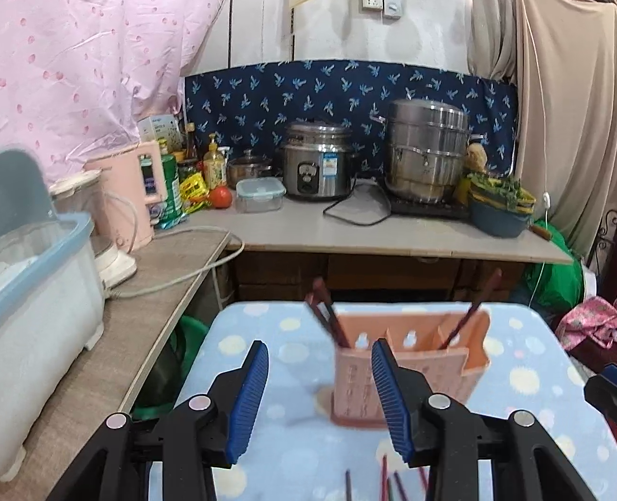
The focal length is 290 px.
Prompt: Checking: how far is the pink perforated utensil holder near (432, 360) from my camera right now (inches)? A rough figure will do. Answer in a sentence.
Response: Relative to the camera, the pink perforated utensil holder near (432, 360) sits at a depth of 10 inches.

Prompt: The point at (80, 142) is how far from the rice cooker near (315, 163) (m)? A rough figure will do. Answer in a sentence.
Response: Measured in 3D, the distance from the rice cooker near (315, 163) to the point at (80, 142) is 0.71 meters.

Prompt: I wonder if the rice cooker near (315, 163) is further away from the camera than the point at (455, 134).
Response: Yep

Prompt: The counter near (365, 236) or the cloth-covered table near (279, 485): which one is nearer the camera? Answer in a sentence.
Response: Between the counter near (365, 236) and the cloth-covered table near (279, 485), the one more in the foreground is the cloth-covered table.

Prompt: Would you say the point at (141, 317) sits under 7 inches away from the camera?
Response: Nope

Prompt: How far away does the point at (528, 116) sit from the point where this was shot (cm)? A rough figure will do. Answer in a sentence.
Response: Looking through the camera, the point at (528, 116) is about 87 centimeters away.

